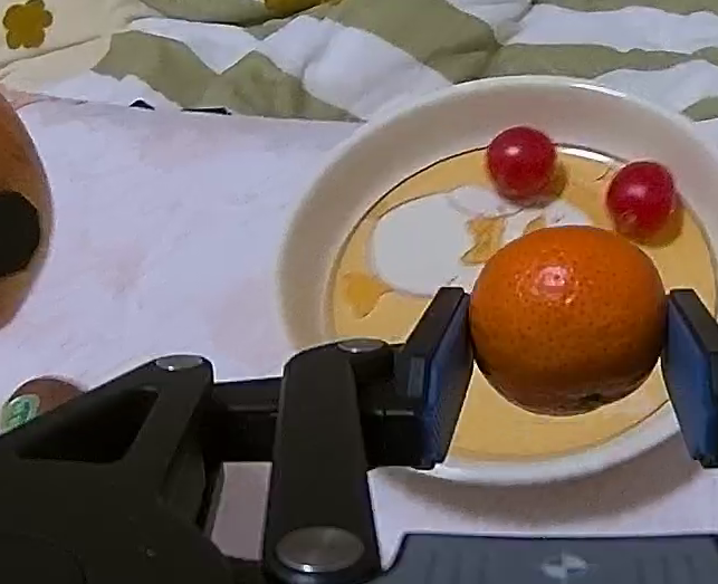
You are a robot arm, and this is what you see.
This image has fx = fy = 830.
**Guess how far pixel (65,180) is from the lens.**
45.6 centimetres

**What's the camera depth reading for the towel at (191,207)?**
42.1 centimetres

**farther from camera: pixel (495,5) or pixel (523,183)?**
pixel (495,5)

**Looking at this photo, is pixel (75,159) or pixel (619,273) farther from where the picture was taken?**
pixel (75,159)

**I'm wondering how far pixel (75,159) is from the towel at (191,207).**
9.8 centimetres

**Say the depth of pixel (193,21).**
85.2 centimetres

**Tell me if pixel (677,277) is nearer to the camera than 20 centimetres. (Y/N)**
N

